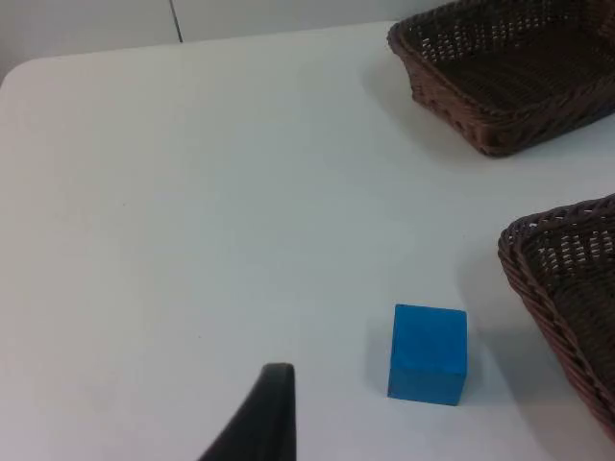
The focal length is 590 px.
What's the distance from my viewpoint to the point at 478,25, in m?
About 0.637 metres.

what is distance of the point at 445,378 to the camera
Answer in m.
About 0.386 metres.

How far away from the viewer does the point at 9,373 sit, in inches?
About 17.8 inches.

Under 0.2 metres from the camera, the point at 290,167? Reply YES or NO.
NO.

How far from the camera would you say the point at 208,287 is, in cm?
About 49.2 centimetres.

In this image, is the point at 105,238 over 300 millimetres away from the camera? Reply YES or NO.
YES.

